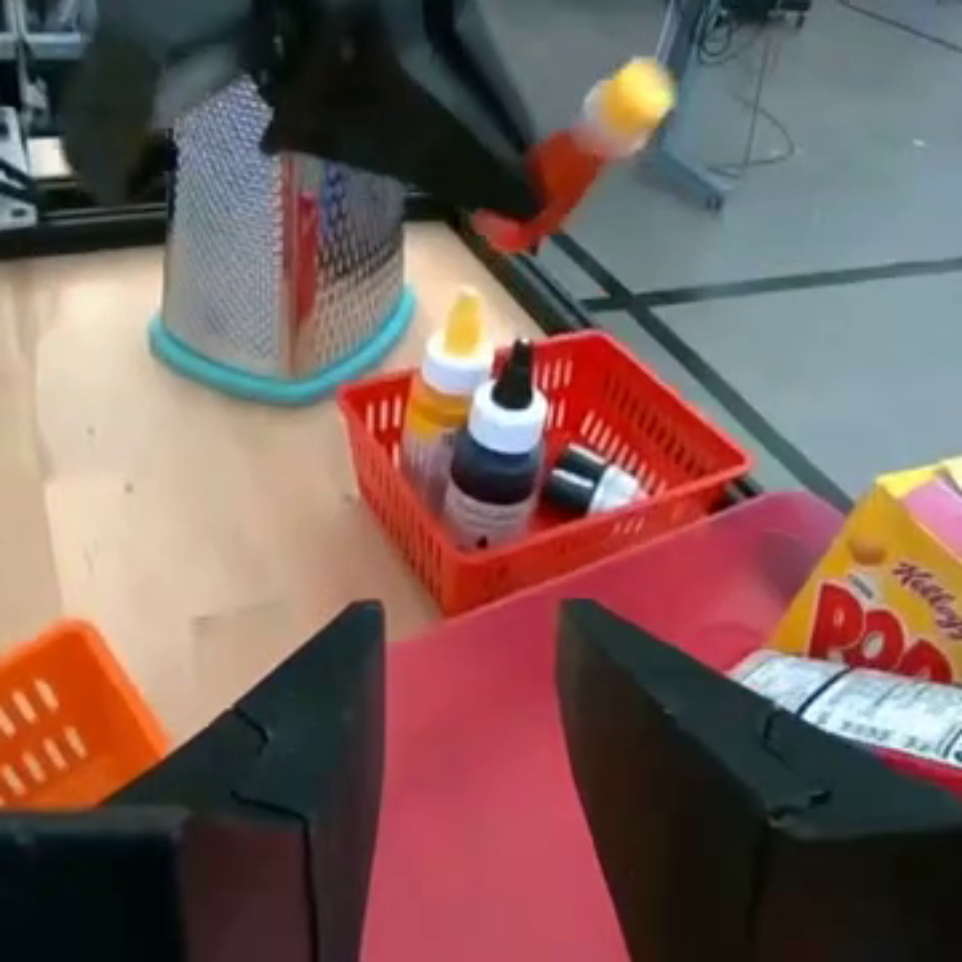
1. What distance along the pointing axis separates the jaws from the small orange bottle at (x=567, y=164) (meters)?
About 0.155 metres.
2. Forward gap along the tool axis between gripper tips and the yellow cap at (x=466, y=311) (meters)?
About 0.234 metres.
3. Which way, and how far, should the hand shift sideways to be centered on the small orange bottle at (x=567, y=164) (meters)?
0.039 metres to the right.
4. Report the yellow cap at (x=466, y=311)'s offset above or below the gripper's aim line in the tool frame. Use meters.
0.002 metres up.
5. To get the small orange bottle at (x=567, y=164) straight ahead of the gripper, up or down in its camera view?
Up.
